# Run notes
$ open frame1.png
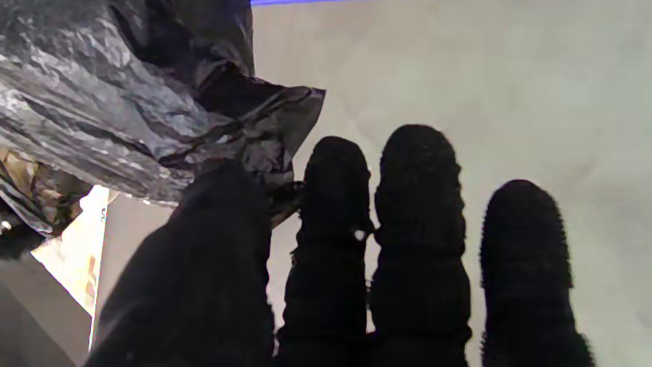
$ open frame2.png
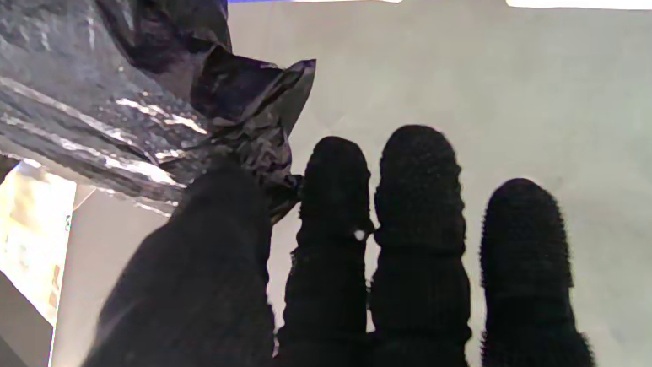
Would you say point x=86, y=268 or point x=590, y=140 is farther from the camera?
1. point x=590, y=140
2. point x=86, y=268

2.

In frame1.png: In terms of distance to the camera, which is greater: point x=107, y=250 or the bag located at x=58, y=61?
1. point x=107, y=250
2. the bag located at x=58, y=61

1.

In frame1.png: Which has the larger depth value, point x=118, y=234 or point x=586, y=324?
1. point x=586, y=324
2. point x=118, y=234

2.

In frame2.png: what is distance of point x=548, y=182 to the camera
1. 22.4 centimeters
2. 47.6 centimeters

2.

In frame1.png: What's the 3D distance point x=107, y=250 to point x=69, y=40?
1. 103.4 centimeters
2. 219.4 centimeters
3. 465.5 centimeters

1.

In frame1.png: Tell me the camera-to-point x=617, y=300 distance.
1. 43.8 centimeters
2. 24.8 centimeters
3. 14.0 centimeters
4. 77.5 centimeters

1.

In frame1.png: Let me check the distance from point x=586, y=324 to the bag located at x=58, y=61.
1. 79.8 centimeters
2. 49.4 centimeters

2.

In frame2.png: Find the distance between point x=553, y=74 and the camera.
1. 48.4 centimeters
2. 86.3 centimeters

1.

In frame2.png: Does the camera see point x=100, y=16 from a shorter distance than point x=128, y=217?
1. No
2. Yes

2.

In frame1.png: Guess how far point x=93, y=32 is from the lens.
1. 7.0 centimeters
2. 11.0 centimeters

2.

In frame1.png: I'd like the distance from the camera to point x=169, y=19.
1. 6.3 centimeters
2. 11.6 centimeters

2.

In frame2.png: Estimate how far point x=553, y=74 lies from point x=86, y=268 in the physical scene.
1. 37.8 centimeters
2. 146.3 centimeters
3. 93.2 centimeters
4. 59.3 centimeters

3.

